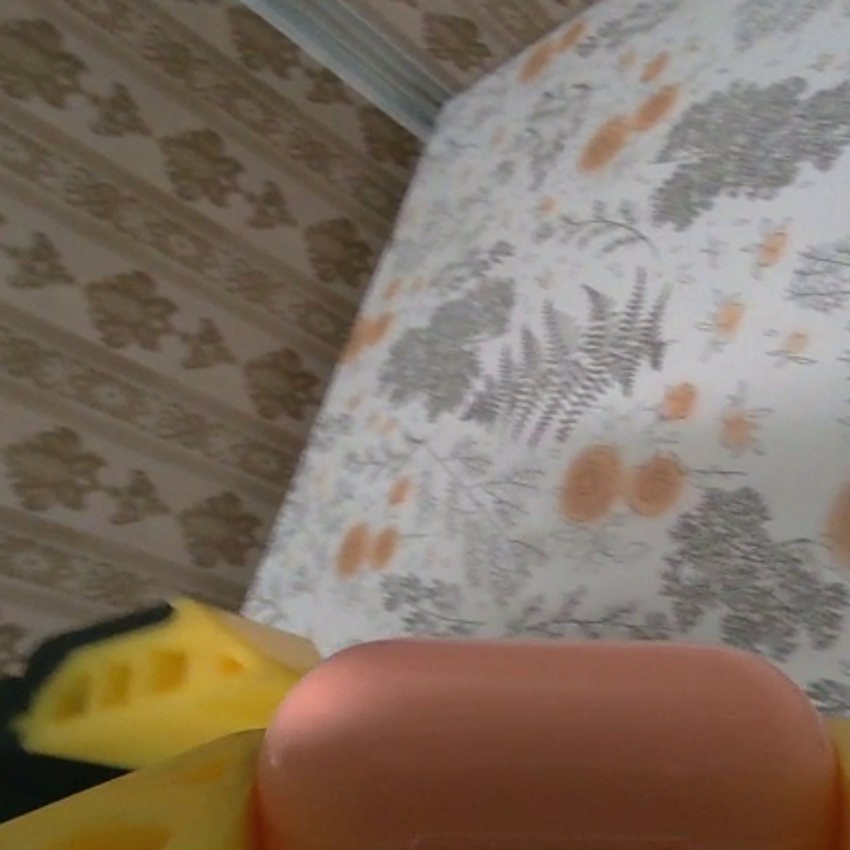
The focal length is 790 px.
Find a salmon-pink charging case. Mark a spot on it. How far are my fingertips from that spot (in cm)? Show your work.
Where the fingertips would meet: at (542, 770), depth ≈ 9.3 cm
Salmon-pink charging case: at (466, 798), depth ≈ 7.1 cm
Ahead = object depth - fingertip depth = 7.1 - 9.3 = -2.2 cm
Right of the fingertips ≈ -0.7 cm
Down from the fingertips ≈ -0.6 cm
Distance = sqrt(ahead^2 + right^2 + down^2) = sqrt((-2.2)^2 + (-0.7)^2 + (-0.6)^2) = 2.4 cm
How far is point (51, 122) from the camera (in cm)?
61.0
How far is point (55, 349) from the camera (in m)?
0.612
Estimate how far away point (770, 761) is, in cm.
7.2
